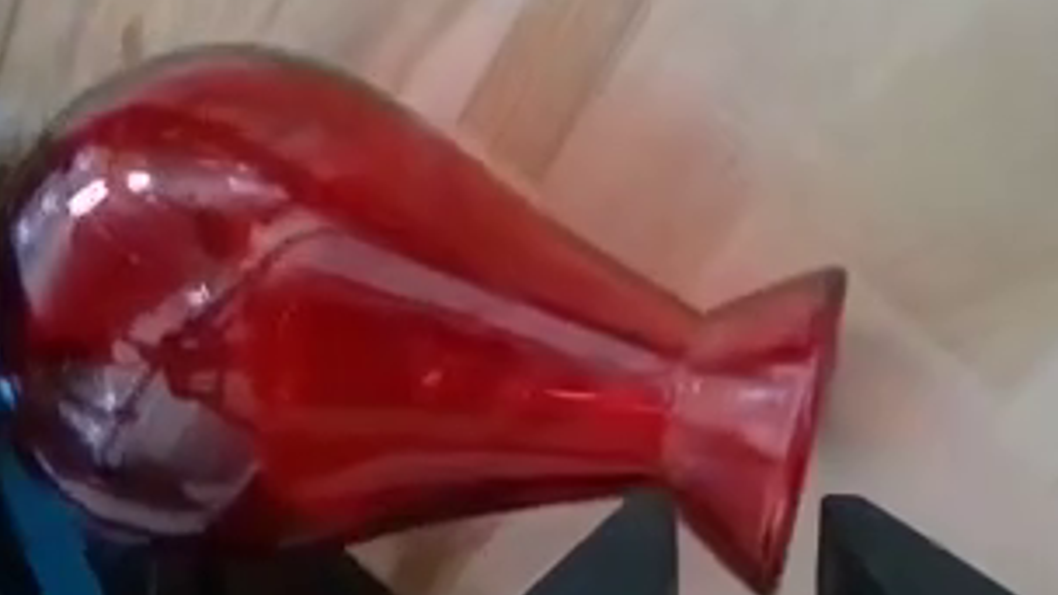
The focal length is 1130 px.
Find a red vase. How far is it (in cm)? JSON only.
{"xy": [321, 353], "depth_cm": 12.9}
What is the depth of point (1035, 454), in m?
0.16
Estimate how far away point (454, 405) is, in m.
0.13
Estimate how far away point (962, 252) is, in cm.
15.3
